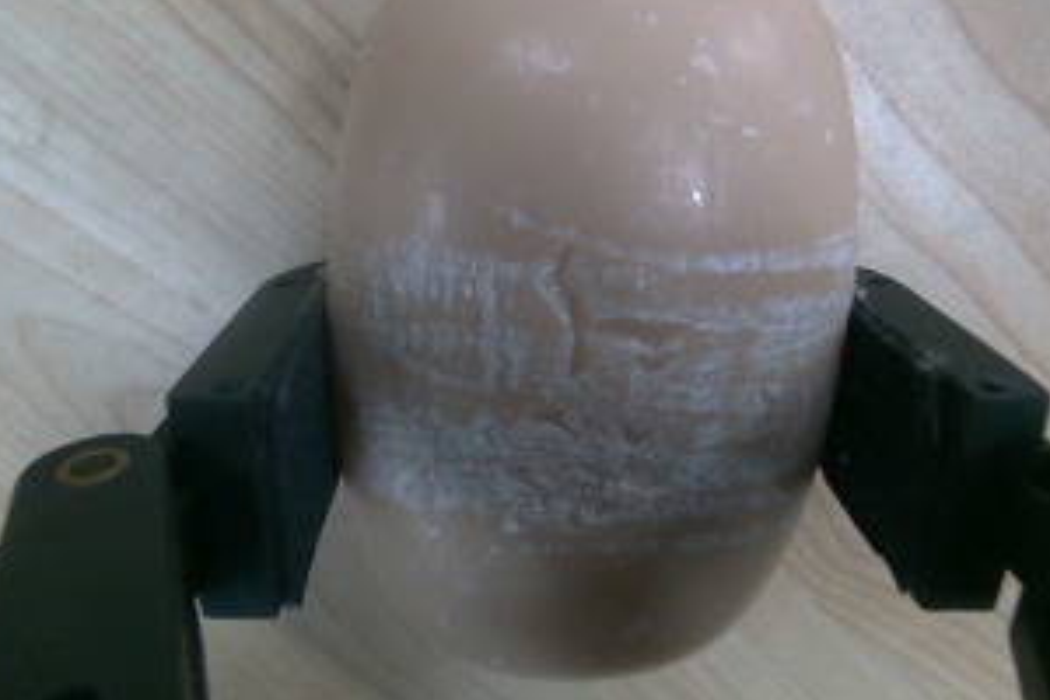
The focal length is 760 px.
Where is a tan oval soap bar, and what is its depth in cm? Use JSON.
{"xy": [596, 204], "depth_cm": 6.5}
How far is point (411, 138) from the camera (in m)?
0.07
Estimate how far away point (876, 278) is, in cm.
10.3
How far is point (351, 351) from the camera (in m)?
0.08
